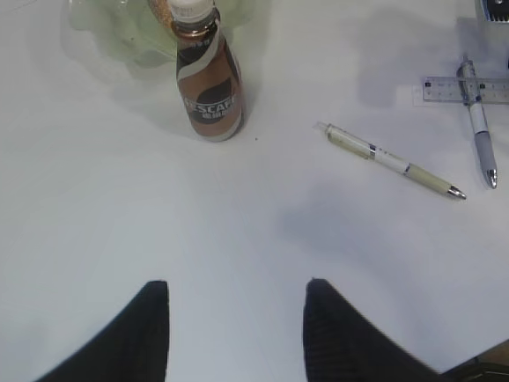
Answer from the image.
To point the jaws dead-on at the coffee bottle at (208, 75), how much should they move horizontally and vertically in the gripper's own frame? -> Left 2.0 cm, up 3.9 cm
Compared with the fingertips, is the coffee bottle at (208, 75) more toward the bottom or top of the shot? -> Top
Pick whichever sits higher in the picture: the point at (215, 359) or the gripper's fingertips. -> The gripper's fingertips
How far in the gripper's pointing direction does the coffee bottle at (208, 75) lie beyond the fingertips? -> 26.4 cm
